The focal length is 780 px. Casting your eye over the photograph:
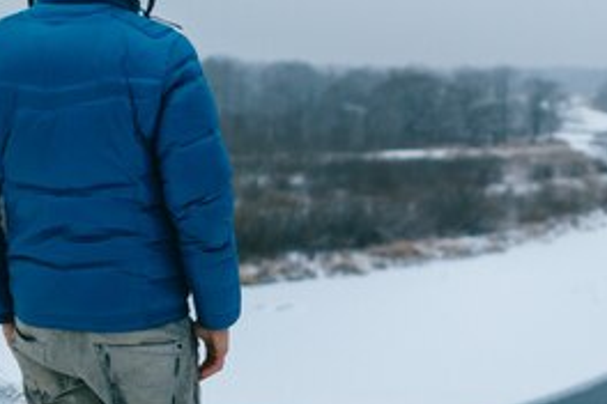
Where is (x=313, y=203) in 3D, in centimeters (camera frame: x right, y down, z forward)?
(33, 5, 2136)

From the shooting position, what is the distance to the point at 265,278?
54.8ft

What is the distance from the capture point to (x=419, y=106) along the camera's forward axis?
46441 mm

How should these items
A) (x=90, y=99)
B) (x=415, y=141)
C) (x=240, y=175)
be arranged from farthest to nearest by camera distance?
(x=415, y=141) → (x=240, y=175) → (x=90, y=99)

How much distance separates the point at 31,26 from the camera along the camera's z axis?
1.34 m

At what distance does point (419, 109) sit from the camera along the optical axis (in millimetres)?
46239

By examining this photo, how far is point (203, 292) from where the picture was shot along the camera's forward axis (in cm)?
134

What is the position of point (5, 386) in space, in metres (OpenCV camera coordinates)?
(-1.16, 0.75, 3.32)

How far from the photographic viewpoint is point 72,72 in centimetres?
129

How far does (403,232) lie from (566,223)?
493cm

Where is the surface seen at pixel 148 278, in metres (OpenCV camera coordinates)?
(-0.24, 0.13, 1.32)

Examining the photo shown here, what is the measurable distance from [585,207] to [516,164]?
8738 mm

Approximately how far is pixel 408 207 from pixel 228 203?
806 inches

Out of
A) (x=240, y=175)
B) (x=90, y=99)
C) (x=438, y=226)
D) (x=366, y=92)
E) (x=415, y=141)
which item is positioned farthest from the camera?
(x=366, y=92)

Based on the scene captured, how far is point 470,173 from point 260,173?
7.23 m

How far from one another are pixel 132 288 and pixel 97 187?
0.55 feet

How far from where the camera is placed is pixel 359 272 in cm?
1723

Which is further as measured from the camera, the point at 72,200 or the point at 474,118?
the point at 474,118

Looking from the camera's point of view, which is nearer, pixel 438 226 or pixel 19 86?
pixel 19 86

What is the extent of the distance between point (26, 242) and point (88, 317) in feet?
0.54

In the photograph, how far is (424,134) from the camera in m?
44.1

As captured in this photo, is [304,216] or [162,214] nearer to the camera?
[162,214]

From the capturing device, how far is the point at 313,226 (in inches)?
770
